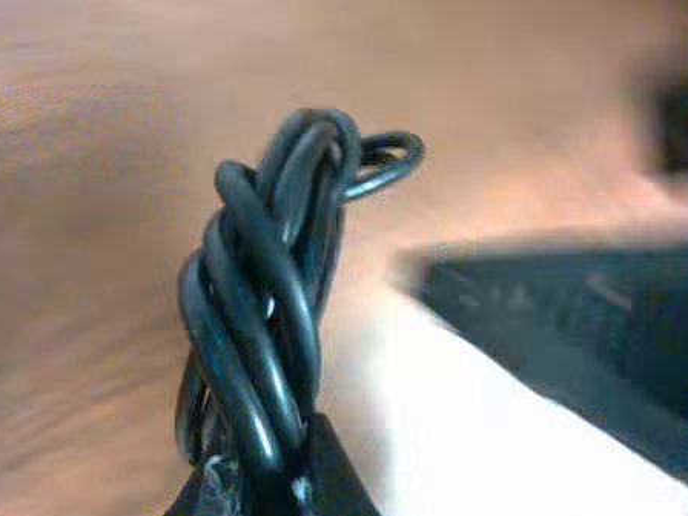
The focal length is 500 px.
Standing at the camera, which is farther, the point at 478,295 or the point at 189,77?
the point at 189,77

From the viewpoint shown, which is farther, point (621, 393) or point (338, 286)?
point (338, 286)

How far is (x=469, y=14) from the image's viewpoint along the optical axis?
474mm

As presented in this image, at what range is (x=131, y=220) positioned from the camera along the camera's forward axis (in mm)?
276

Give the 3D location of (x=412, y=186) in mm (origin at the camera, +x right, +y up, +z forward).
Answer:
(49, 52, 375)

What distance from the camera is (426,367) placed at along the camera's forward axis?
1.080 feet

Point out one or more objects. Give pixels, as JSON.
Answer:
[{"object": "cables", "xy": [269, 301]}]

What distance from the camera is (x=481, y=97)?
441mm

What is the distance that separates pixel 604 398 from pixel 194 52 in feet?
1.039

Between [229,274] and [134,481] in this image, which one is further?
[134,481]

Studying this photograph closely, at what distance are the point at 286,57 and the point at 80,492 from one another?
307mm

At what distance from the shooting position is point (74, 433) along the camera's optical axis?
0.229 meters

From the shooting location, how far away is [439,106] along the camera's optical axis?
41.6 cm

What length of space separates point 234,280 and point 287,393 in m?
0.023

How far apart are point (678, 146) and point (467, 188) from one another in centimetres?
21.8

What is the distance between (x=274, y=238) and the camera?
9.4 cm

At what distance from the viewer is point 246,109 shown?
33.5 centimetres

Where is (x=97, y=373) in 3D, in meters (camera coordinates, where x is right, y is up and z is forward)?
(-0.126, -0.060, 0.243)
